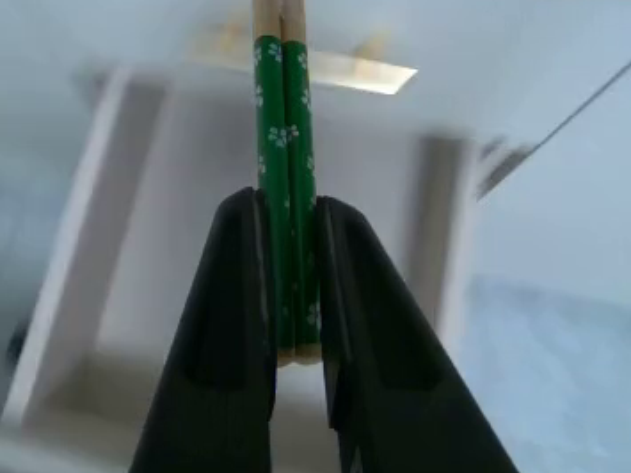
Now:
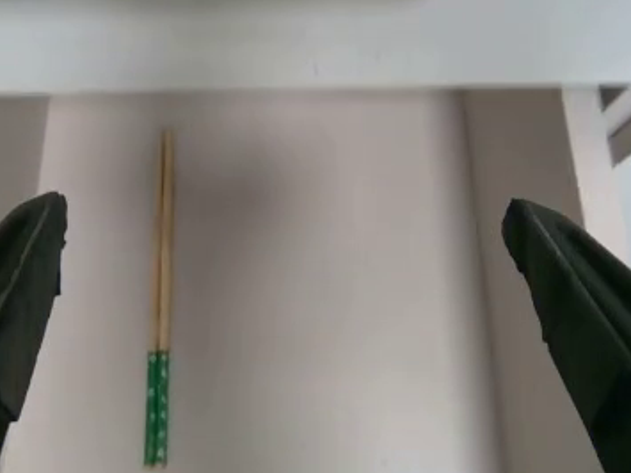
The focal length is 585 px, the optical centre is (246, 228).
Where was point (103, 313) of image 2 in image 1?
[183, 208]
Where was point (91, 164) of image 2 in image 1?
[191, 114]
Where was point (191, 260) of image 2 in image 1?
[242, 187]
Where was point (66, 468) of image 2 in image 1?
[146, 291]
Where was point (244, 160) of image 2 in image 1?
hidden
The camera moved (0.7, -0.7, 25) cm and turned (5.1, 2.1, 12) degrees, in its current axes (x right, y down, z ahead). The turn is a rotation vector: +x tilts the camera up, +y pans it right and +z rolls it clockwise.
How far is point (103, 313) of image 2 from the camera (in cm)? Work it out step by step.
Same point in image 1: (183, 208)
Lens distortion: small
Without the rotation = (183, 208) rotated by (-5.1, -2.1, -12) degrees = (164, 276)
Parallax in x = 164 - 103 = 61 px
Pixels from centre = 164 - 246 = -82 px
Depth = (focal length * move right - pixels from centre * move ahead) / parallax = (585 * 0.7 - (-82) * 25) / 61 = (409.5 - (-2050)) / 61 = 2459.5 / 61 = 40.3 cm
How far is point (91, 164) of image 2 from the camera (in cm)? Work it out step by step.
Same point in image 1: (191, 114)
Lens distortion: small
Without the rotation = (191, 114) rotated by (-5.1, -2.1, -12) degrees = (153, 182)
Parallax in x = 153 - 91 = 62 px
Pixels from centre = 153 - 246 = -93 px
Depth = (focal length * move right - pixels from centre * move ahead) / parallax = (585 * 0.7 - (-93) * 25) / 62 = (409.5 - (-2325)) / 62 = 2734.5 / 62 = 44.1 cm
